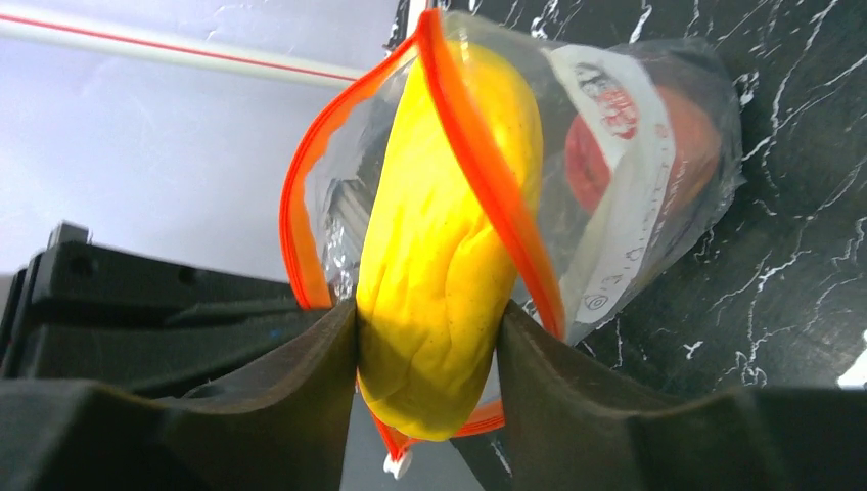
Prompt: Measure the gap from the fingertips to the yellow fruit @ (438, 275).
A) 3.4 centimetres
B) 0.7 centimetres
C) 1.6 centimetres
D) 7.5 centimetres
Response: A

